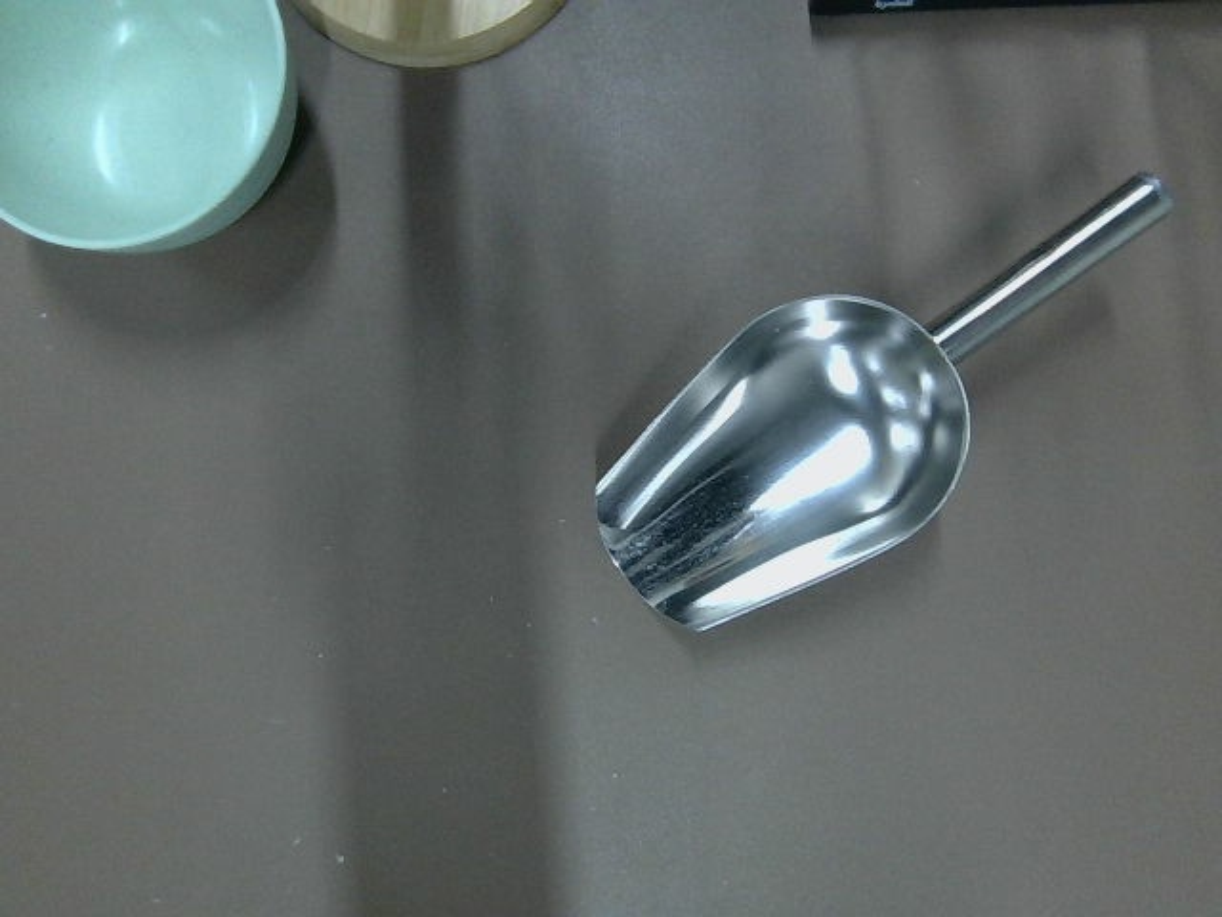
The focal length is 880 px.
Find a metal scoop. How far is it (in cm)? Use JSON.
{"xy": [812, 447], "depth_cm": 33.9}
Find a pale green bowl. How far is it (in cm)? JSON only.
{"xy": [149, 109], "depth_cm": 37.2}
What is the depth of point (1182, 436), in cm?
35.3
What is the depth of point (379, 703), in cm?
36.3
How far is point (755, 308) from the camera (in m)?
0.36
